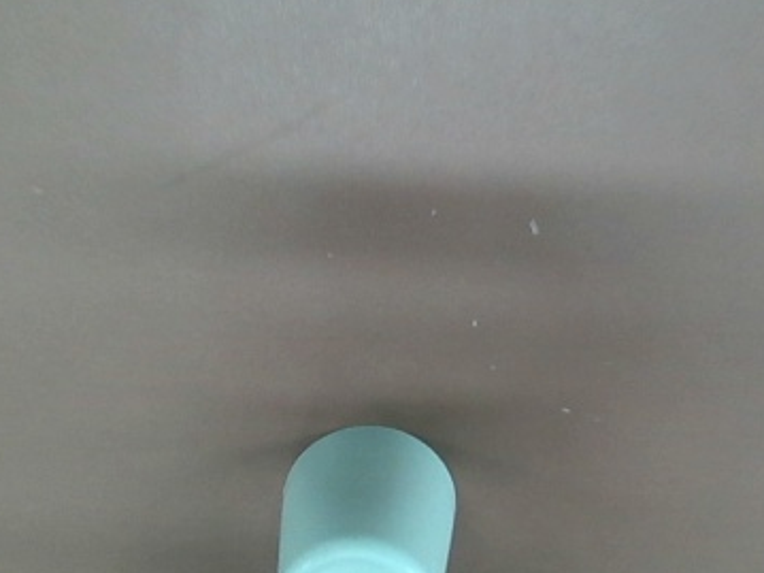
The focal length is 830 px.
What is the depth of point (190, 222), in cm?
32.8
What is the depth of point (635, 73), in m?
0.311
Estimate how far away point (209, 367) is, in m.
0.346
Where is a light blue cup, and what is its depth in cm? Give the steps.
Pixel: (367, 510)
Edge pixels: (281, 543), (448, 560)
Size in the image = sqrt((448 - 281)^2 + (560 - 543)^2) = 168 px
True size: about 6.3 cm
Distance from the camera = focal length * true size / size in the image = 830 * 6.3 / 168 = 31.1 cm
